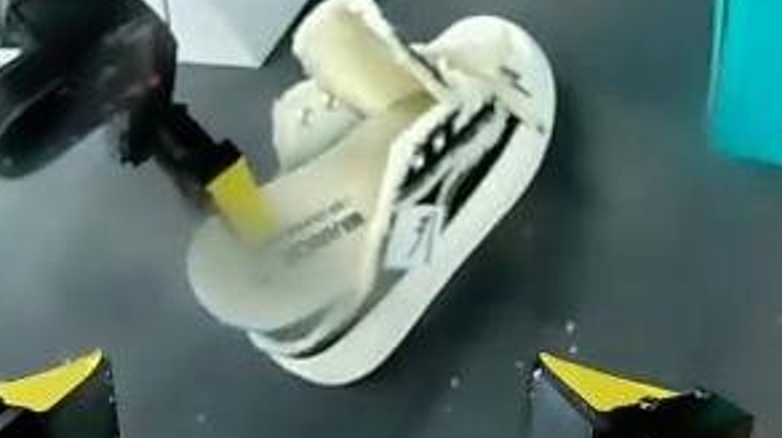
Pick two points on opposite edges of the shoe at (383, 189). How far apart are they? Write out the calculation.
True span ≈ 12.7 cm
Endpoints: (274, 136), (480, 236)
Span in the image = √((480 - 274)² + (236 - 136)²) = 229 px
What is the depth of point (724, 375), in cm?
21.6
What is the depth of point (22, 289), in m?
0.481
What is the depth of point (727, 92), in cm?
24.8
